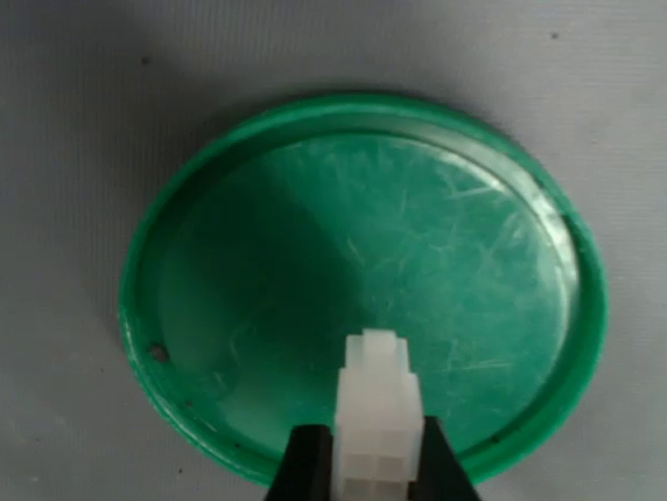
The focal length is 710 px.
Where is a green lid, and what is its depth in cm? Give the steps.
Pixel: (426, 234)
Edge pixels: (119, 291), (605, 285)
Apparent size = sqrt((605 - 119)^2 + (291 - 285)^2) = 486 px
Actual size ≈ 8.5 cm
Depth = focal length * actual size / apparent size = 710 * 8.5 / 486 = 12.4 cm
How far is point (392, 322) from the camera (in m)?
0.131
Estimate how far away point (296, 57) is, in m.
0.110
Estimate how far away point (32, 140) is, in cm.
11.8
